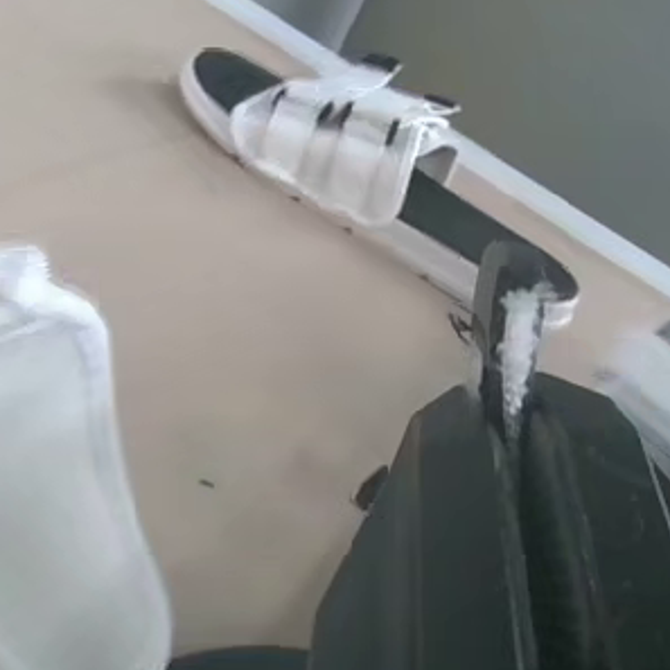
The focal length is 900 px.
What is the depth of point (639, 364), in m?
0.190
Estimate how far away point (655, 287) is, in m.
0.728
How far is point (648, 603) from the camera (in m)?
0.062
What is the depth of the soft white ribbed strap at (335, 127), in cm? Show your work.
Actual size ≈ 9.1 cm
Endpoints: (270, 90), (411, 171)
Apparent size = √((411 - 270)² + (171 - 90)²) = 163 px
Distance = focal length · actual size / apparent size = 900 · 9.1 / 163 = 50.2 cm
